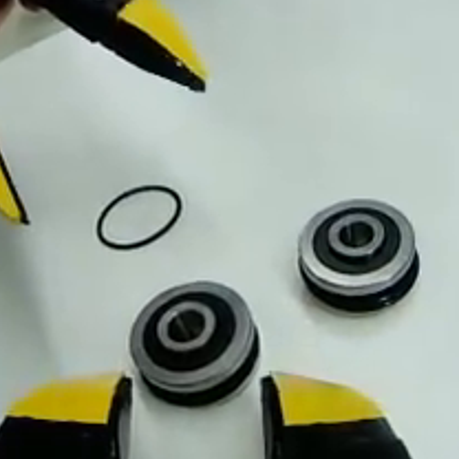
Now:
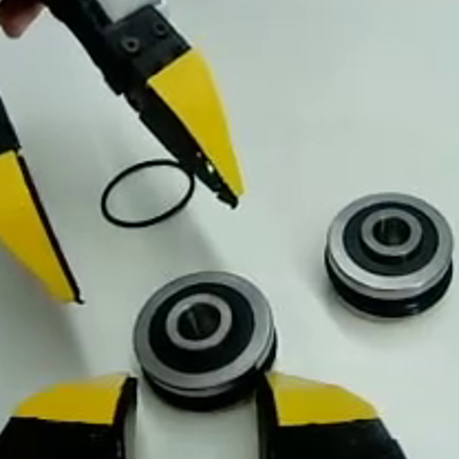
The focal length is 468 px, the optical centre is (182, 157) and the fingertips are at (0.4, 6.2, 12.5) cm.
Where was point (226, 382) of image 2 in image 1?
[213, 377]
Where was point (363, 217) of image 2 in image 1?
[330, 223]
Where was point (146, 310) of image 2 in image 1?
[140, 318]
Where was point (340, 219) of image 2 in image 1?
[310, 226]
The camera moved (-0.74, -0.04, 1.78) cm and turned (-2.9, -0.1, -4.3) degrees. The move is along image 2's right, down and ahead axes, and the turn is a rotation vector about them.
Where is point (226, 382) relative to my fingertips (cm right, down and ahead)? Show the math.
In image 1: (213, 377)
Lens distortion: significant, but it mostly cancels in the depth
Corrected for the turn = (213, 377) rotated by (2.9, 0.1, 4.3) degrees = (198, 350)
Parallax in y = 350 - 382 = -32 px
Pixels from centre = 350 - 157 = 193 px
Depth = (focal length × move down - pixels from centre × move ahead) / parallax = (468 × (-0.04) - 193 × 1.78) / (-32) = (-18.72 - 343.54) / (-32) = -362.26 / (-32) = 11.3 cm
Right of the camera ≈ 1.2 cm
Down from the camera ≈ 5.9 cm
Offset = (right, down, depth) - fingertips = (1.2, 5.9, 11.3) - (0.4, 6.2, 12.5) = (0.8, -0.3, -1.2) cm
Would closing now pinch that exact spot? yes
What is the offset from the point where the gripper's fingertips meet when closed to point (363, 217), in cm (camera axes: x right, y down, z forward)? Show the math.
In image 1: (330, 223)
Lens distortion: too large to triangulate
Estimated depth ≈ 14.4 cm
Right of the camera ≈ 5.9 cm
Down from the camera ≈ 2.0 cm
Offset = (right, down, depth) - fingertips = (5.9, 2.0, 14.4) - (0.4, 6.2, 12.5) = (5.5, -4.2, 1.9) cm
Would closing now pinch that exact spot? no
